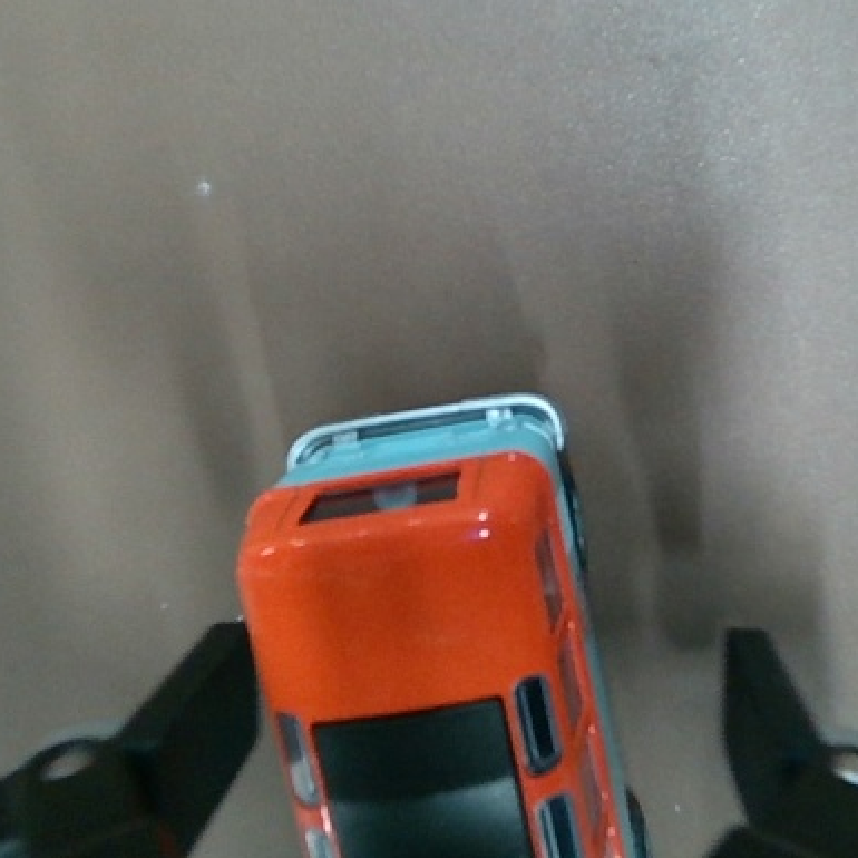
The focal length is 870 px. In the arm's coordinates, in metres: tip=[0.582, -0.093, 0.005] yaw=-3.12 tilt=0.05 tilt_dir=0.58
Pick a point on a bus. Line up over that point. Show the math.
Bus: pixel (424, 651)
Spot straight below the gripper: (499, 656)
Error right in the picture ≈ -0.005 m
Error up in the picture ≈ 0.025 m
Picture right, in the arm's axes = (cos(yaw), sin(yaw)) = (cos(-3.12), sin(-3.12)) = (-1.000, -0.022)
Picture up, in the arm's axes = (-sin(yaw), cos(yaw)) = (0.022, -1.000)
Move = error right × picture right + error up × picture up = -0.005 × (-1.000, -0.022) + 0.025 × (0.022, -1.000) = (0.006, -0.025) m
Goal = tip + move = (0.582, -0.093) + (0.006, -0.025) = (0.588, -0.118) m
Length of the move = √(0.006² + (-0.025)²) = 0.026 m
Lined up before the move (within 0.02 m)? 0.026 ≥ 0.02, so no
